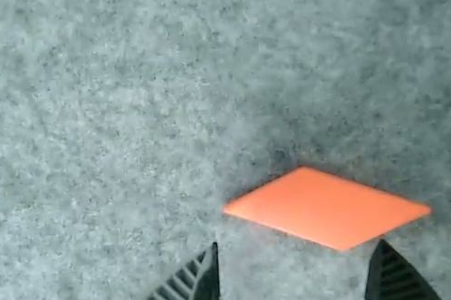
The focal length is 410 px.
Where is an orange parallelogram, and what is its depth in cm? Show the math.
Pixel: (322, 208)
Endpoints: (317, 242), (338, 177)
Size in pixels = sqrt((338 - 317)^2 + (242 - 177)^2) = 68 px
Real size: about 2.6 cm
Depth = focal length * real size / size in pixels = 410 * 2.6 / 68 = 15.7 cm
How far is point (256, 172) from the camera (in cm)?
15.9
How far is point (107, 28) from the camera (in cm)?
15.0
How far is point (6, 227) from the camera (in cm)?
17.1
